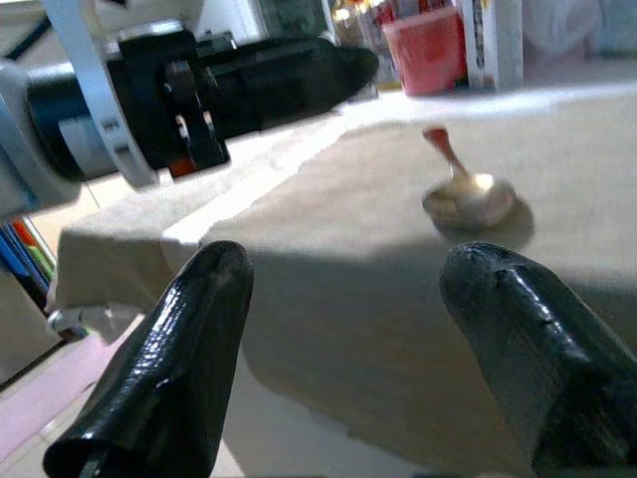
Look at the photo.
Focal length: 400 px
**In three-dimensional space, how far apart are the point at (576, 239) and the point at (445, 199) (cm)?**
Estimated: 6.3 cm.

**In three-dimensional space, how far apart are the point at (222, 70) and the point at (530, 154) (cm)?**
Estimated: 17.9 cm.

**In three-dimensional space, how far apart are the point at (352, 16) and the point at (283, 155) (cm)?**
Estimated: 30.8 cm.

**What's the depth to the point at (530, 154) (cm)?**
It's about 23.1 cm away.

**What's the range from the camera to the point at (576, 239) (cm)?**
I'd say 15.0 cm.

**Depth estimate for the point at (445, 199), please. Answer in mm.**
It's roughly 198 mm from the lens.

